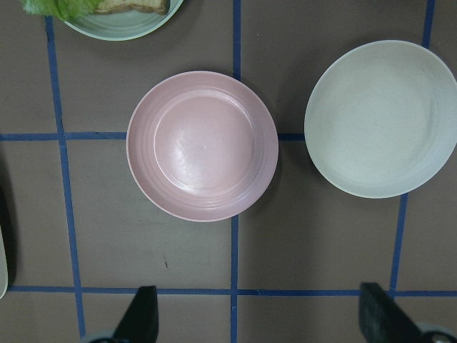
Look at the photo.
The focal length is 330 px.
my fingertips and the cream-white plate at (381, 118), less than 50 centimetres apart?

yes

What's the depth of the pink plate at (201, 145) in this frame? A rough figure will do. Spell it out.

forty-six centimetres

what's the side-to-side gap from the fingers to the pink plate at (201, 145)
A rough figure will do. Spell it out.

left: five centimetres

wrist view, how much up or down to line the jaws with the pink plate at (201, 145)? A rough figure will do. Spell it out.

up: six centimetres

